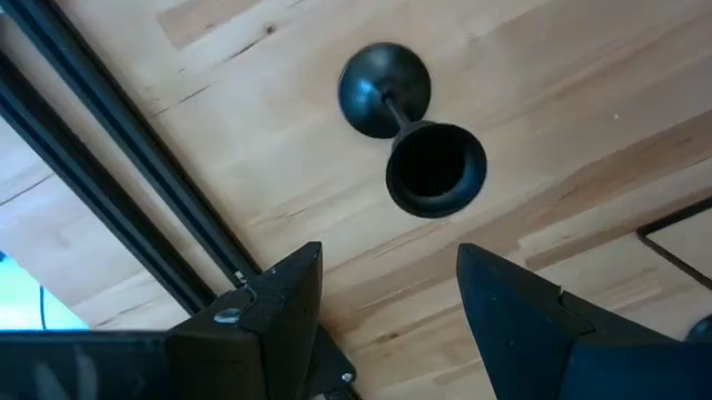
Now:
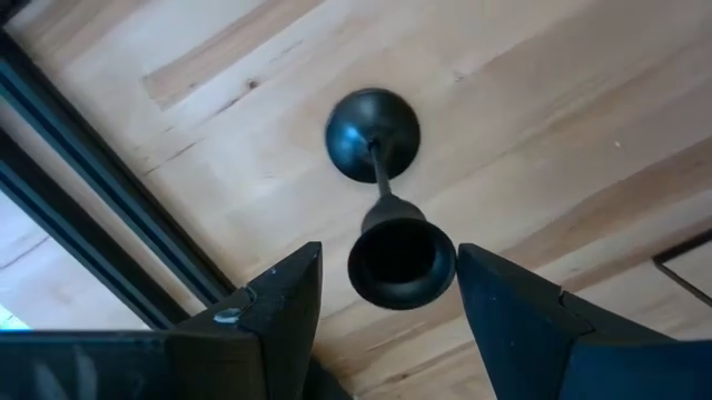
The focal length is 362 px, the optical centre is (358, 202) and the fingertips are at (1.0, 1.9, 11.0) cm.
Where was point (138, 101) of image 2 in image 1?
[151, 38]
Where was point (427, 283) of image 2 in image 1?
[453, 199]
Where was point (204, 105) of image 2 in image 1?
[219, 47]
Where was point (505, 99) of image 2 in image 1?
[515, 63]
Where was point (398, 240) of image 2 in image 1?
[430, 151]
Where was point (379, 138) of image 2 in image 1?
[394, 90]
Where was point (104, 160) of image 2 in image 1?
[113, 97]
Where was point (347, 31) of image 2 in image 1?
out of view
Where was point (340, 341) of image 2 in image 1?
[335, 298]
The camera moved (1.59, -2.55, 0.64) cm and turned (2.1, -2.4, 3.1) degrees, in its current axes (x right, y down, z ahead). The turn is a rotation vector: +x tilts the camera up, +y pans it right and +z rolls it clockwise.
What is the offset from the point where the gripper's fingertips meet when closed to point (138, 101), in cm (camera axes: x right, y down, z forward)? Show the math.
In image 1: (151, 38)
Lens distortion: small
Without the rotation = (151, 38) rotated by (-2.1, 2.4, -3.1) degrees = (166, 68)
Disparity in y = 68 - 101 = -33 px
Pixels from centre = 68 - 202 = -134 px
Depth = (focal length · move down - pixels from centre · move ahead) / disparity = (362 · (-2.55) - (-134) · 0.64) / (-33) = (-923.1 - (-85.76)) / (-33) = -837.34 / (-33) = 25.4 cm
Right of the camera ≈ -15.6 cm
Down from the camera ≈ -7.2 cm
From the fingertips = (right, down, depth) - fingertips = (-15.6, -7.2, 25.4) - (1.0, 1.9, 11.0) = (-16.6, -9.1, 14.4) cm
Would closing now pinch that exact spot? no
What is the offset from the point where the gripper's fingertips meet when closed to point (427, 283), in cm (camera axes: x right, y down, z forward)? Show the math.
In image 1: (453, 199)
Lens distortion: small
Without the rotation = (453, 199) rotated by (-2.1, 2.4, -3.1) degrees = (469, 207)
Disparity in y = 207 - 283 = -76 px
Pixels from centre = 207 - 202 = 5 px
Depth = (focal length · move down - pixels from centre · move ahead) / disparity = (362 · (-2.55) - 5 · 0.64) / (-76) = (-923.1 - 3.2) / (-76) = -926.3 / (-76) = 12.2 cm
Right of the camera = (x - centre x) · depth / focal length = (427 - 358) · 12.2 / 362 = 2.3 cm
Down from the camera = (y - centre y) · depth / focal length = (283 - 202) · 12.2 / 362 = 2.7 cm
From the fingertips = (right, down, depth) - fingertips = (2.3, 2.7, 12.2) - (1.0, 1.9, 11.0) = (1.3, 0.8, 1.2) cm
Would closing now pinch that exact spot? maybe
